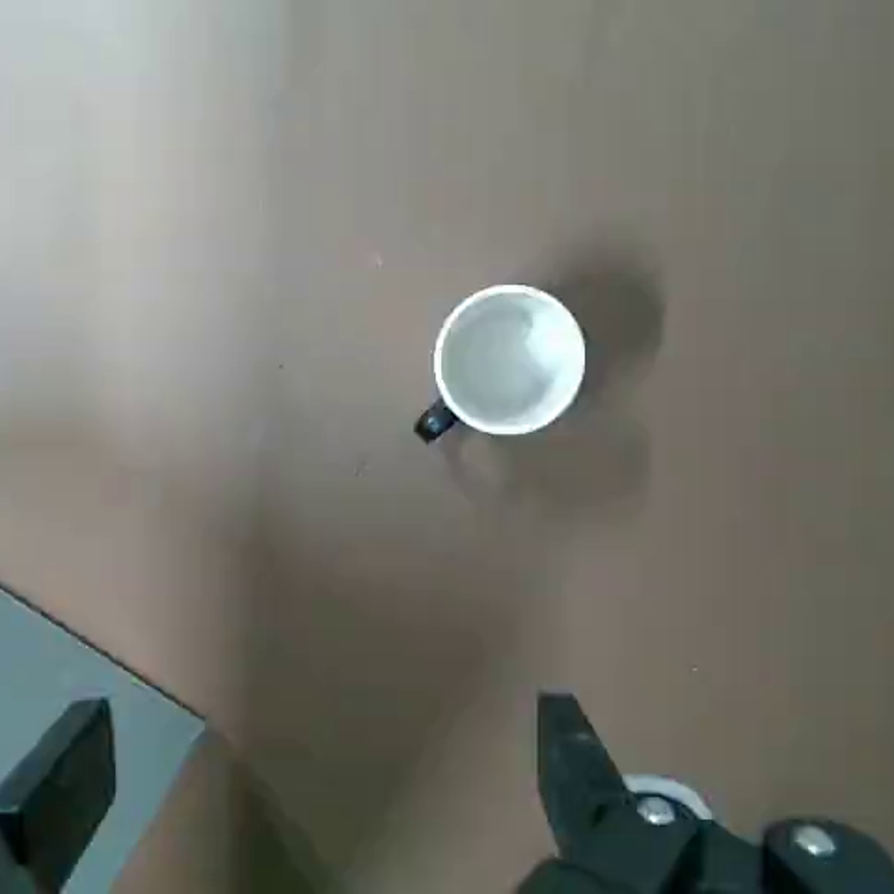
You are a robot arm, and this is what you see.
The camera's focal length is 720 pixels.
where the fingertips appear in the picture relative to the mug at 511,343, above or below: below
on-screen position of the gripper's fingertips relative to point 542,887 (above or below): above
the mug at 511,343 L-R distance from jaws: right by 11 centimetres
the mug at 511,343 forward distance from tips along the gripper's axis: 40 centimetres
